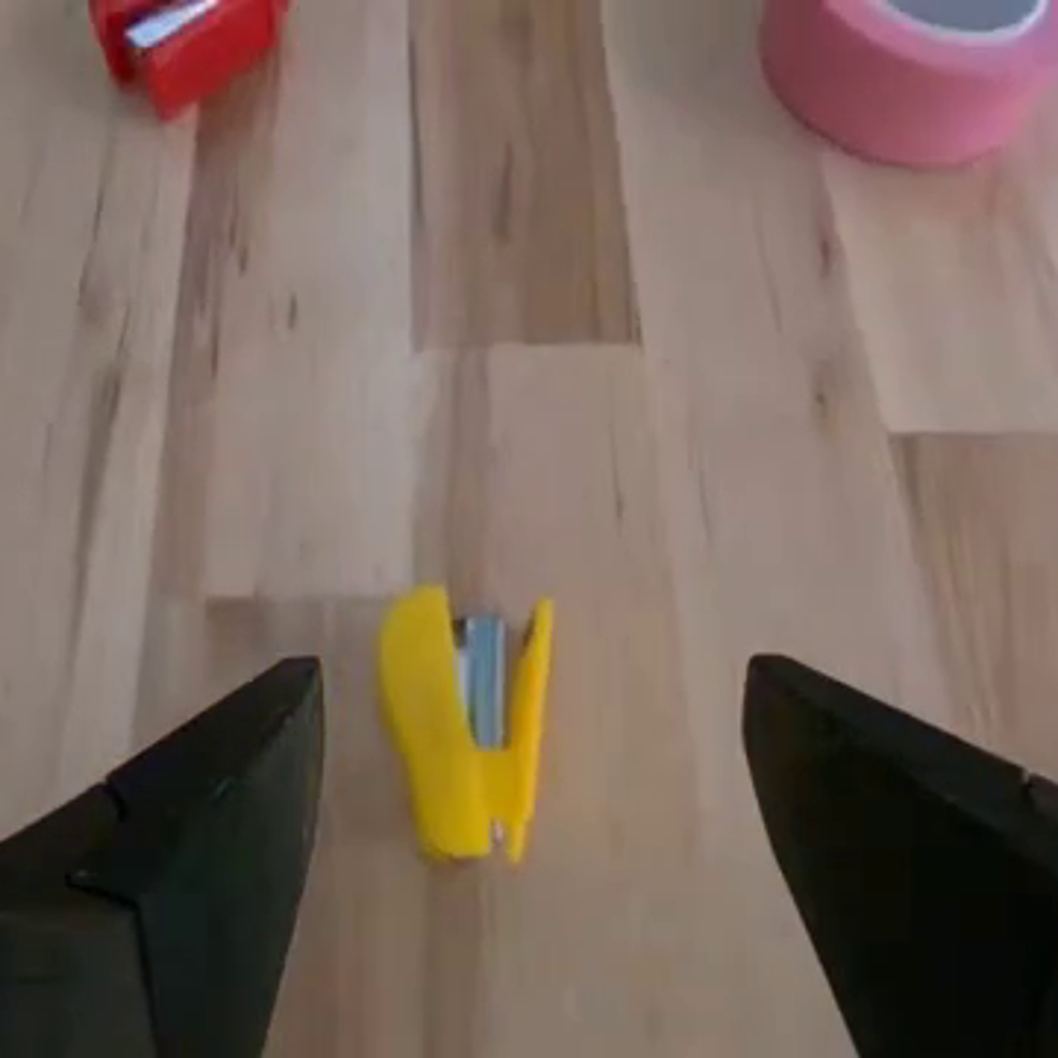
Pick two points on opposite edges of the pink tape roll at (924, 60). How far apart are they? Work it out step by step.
Physical size: about 5.9 cm
Edges: (768, 83), (1056, 83)
Apparent size = 1056 - 768 = 288 px
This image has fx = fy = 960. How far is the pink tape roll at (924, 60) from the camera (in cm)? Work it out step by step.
Distance = focal length * physical size / apparent size = 960 * 5.9 / 288 = 19.7 cm
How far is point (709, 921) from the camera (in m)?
0.143
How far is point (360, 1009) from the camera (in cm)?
13.5
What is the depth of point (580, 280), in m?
0.187
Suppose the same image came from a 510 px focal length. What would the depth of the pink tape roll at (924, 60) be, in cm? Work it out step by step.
Distance = focal length * physical size / apparent size = 510 * 5.9 / 288 = 10.4 cm
